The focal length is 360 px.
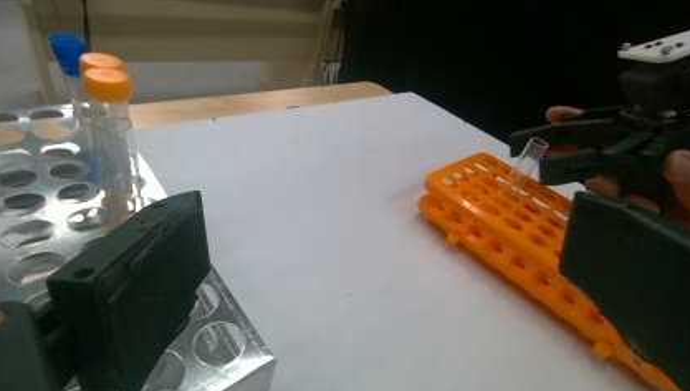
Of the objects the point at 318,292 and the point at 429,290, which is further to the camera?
the point at 429,290

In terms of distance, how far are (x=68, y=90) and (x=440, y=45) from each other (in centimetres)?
131.3

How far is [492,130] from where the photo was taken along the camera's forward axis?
4.045ft

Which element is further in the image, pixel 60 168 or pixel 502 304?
pixel 502 304

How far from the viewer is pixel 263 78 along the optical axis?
2328 millimetres

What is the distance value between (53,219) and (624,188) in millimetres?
365

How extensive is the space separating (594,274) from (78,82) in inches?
10.97

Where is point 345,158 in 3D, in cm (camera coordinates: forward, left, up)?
(43.2, 0.0, 4.5)

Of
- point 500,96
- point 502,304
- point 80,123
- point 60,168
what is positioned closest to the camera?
point 60,168

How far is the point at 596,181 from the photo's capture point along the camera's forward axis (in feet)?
0.924

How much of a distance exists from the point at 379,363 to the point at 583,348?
0.555 feet

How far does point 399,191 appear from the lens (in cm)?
40.0

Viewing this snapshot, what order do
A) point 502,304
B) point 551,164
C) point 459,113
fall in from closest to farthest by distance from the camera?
point 551,164, point 502,304, point 459,113

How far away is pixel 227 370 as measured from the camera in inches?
5.36

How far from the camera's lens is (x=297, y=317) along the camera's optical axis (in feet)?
0.798

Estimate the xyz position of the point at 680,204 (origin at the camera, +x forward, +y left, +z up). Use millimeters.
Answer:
(265, -250, -7)

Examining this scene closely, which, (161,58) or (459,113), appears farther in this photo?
(161,58)

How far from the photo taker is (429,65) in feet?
4.561

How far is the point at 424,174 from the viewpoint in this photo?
1.447ft

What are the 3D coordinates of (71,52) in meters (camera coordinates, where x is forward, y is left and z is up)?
(0.211, 0.161, 0.085)

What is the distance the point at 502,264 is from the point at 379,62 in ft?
4.492

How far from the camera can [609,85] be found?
946mm

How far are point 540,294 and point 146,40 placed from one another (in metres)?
1.582
